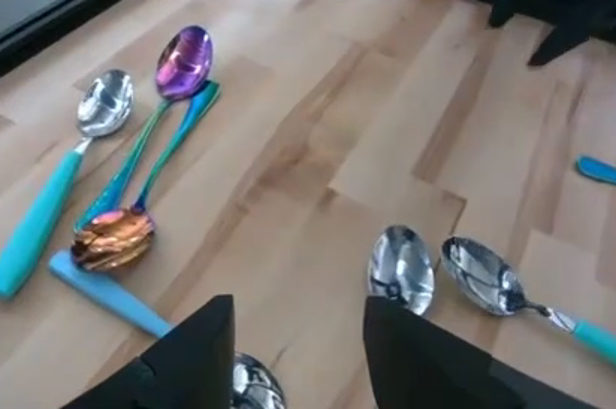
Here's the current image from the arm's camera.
How much farther forward along the tool axis is the teal handle seen at <597, 169> than the fingertips?
10.1 inches

Measure how far the blue-handled utensil seen at <486, 279> is from the gripper's fingertips.
8.3 inches

Q: lateral offset of the teal handle seen at <597, 169> from the end effector's fingertips.
9.5 inches right

